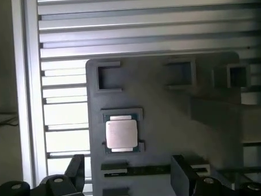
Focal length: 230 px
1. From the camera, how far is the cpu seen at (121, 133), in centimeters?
30.2 centimeters
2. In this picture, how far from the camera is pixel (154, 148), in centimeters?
32.2 centimeters
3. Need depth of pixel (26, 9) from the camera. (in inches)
12.2 inches
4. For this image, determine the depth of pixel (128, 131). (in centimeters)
30.3 centimeters
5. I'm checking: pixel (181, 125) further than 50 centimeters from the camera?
Nope
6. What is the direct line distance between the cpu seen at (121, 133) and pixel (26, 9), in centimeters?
22.5 centimeters
